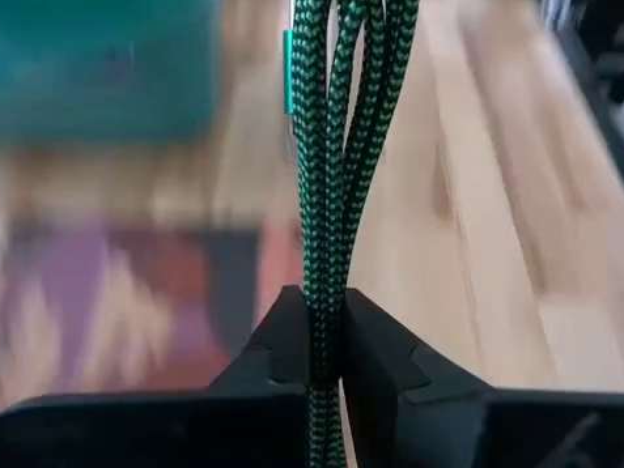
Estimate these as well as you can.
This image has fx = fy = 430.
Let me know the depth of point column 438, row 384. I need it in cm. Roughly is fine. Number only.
6
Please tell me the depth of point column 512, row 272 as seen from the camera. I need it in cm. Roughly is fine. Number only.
30
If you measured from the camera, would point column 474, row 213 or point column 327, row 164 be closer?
point column 327, row 164
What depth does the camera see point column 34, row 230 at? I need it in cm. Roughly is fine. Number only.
30
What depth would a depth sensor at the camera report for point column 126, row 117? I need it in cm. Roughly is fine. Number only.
30
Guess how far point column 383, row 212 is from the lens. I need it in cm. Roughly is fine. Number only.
32
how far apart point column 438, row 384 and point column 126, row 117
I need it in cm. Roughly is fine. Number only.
30
